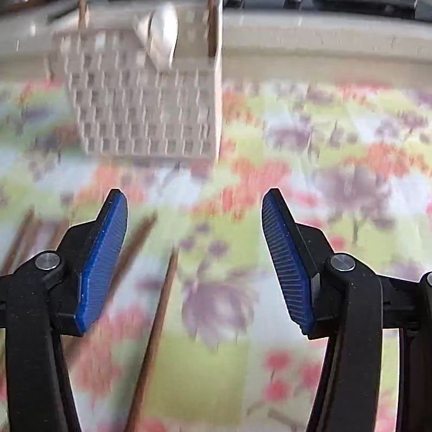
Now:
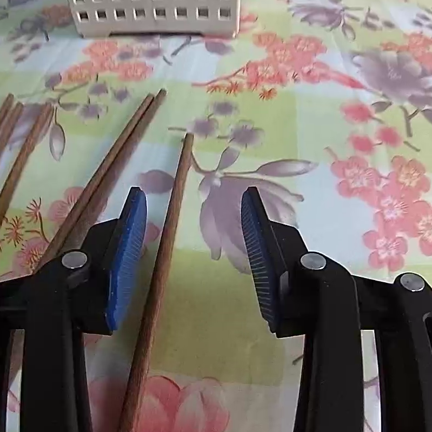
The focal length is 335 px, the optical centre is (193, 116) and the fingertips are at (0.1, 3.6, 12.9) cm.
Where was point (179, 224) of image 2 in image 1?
[165, 317]
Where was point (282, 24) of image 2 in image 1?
[256, 150]
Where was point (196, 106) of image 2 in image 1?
[181, 228]
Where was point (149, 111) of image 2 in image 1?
[145, 231]
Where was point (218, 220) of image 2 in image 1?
[195, 312]
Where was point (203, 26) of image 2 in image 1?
[189, 158]
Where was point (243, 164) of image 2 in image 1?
[215, 274]
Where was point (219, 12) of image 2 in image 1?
[201, 149]
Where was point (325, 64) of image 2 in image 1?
[289, 185]
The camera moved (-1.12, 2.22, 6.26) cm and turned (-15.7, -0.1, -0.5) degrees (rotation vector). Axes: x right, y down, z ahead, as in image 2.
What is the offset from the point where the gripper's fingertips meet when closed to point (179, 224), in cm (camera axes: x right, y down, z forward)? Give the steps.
In image 1: (165, 317)
Lens distortion: too large to triangulate
Depth ≈ 15.3 cm
Right of the camera ≈ -0.7 cm
Down from the camera ≈ 5.1 cm
From the fingertips = (right, down, depth) - fingertips = (-0.7, 5.1, 15.3) - (0.1, 3.6, 12.9) = (-0.8, 1.5, 2.4) cm
Between the fingers? no
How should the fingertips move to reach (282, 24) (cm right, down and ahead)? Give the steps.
In image 1: (256, 150)
Lens distortion: too large to triangulate
Depth ≈ 27.8 cm
Right of the camera ≈ 7.8 cm
Down from the camera ≈ -8.1 cm
From the fingertips = (right, down, depth) - fingertips = (7.8, -8.1, 27.8) - (0.1, 3.6, 12.9) = (7.7, -11.7, 14.9) cm
Between the fingers? no
